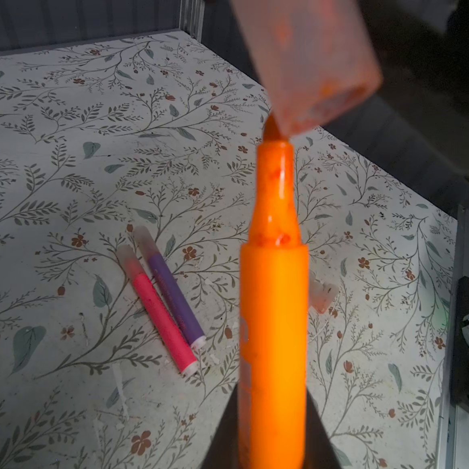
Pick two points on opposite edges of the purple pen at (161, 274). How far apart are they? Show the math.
Actual span ~ 13.6 cm
Opposite edges: (136, 228), (201, 348)
Span in pixels = sqrt((201 - 136)**2 + (348 - 228)**2) = 136 px
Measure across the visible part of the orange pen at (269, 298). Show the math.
Actual span ~ 1.4 cm
Opposite edges: (240, 298), (307, 300)
Span in pixels = sqrt((307 - 240)**2 + (300 - 298)**2) = 67 px
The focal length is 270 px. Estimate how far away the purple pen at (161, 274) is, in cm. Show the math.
Depth = focal length * actual span / span in pixels = 270 * 13.6 / 136 = 27.0 cm
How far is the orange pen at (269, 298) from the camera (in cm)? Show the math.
Depth = focal length * actual span / span in pixels = 270 * 1.4 / 67 = 5.6 cm
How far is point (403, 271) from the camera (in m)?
0.40
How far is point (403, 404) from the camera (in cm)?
28.5
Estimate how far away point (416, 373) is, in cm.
31.0
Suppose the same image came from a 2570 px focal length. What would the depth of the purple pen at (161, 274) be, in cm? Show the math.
Depth = focal length * actual span / span in pixels = 2570 * 13.6 / 136 = 257.0 cm
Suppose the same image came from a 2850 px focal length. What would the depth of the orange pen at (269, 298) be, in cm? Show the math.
Depth = focal length * actual span / span in pixels = 2850 * 1.4 / 67 = 59.6 cm
